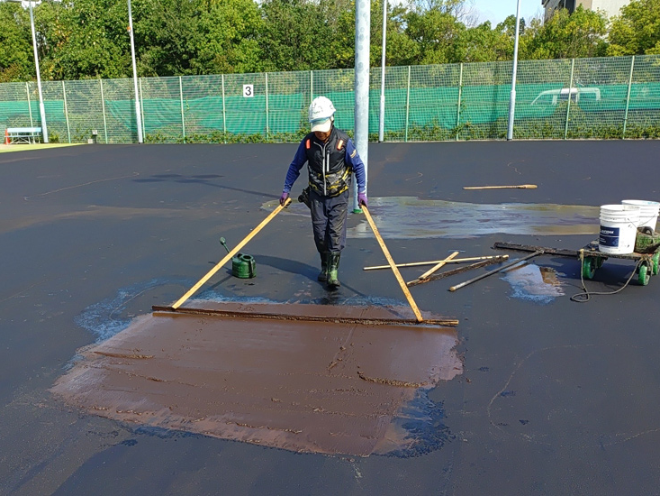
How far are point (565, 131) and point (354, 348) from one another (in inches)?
803

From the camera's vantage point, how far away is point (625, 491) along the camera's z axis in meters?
2.66

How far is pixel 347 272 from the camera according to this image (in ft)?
20.3

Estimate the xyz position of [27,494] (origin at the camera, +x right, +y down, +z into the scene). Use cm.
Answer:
(-143, 117, 268)

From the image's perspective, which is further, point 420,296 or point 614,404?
point 420,296

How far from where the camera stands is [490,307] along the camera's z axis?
507 cm

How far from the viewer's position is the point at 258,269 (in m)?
6.38

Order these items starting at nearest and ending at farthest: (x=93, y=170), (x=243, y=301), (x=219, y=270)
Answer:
(x=243, y=301) < (x=219, y=270) < (x=93, y=170)

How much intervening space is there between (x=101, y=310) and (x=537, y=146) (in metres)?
17.3

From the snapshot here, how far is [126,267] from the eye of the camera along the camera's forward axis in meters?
6.47

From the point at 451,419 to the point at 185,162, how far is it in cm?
1545

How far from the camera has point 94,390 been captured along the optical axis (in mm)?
3675

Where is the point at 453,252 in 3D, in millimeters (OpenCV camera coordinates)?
(1478, 59, 6845)

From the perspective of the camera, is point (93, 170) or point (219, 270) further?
point (93, 170)

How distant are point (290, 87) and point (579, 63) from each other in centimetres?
1171

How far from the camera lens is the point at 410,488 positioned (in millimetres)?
2687

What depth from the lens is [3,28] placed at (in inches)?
1568

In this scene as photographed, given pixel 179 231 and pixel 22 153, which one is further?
pixel 22 153

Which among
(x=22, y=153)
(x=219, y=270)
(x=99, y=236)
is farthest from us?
(x=22, y=153)

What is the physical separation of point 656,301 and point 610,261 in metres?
1.31

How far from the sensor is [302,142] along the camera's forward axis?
5708 millimetres

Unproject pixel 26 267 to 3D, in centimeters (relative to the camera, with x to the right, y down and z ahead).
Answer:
(-348, 22, 648)

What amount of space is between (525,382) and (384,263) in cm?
296
